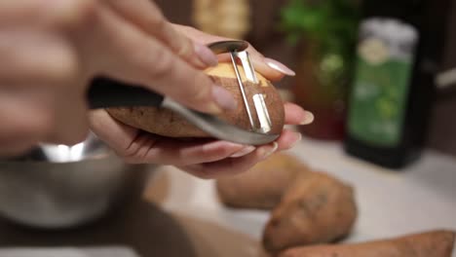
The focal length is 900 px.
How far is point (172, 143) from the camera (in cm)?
66.9
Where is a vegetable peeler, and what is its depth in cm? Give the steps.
Position in the image: (198, 119)
Edge pixels: (89, 90), (266, 107)
Size in the image = √((266 − 89)² + (107 − 90)²) = 178 px
Physical size ≈ 10.9 cm
Depth = focal length × physical size ÷ size in the image = 900 × 10.9 ÷ 178 = 55.1 cm
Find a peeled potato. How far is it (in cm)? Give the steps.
Position in the image: (234, 118)
Edge pixels: (115, 118), (279, 94)
Size in the image = √((279 − 115)² + (118 − 94)²) = 166 px
Physical size ≈ 11.6 cm
Depth = focal length × physical size ÷ size in the image = 900 × 11.6 ÷ 166 = 62.9 cm
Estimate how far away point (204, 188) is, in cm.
95.1
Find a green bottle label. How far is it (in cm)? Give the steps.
Position in the image: (382, 81)
Edge pixels: (373, 145), (391, 18)
Size in the image = √((391 − 373)² + (145 − 18)²) = 128 px
Physical size ≈ 13.7 cm
Depth = focal length × physical size ÷ size in the image = 900 × 13.7 ÷ 128 = 96.3 cm
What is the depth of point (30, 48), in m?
0.45
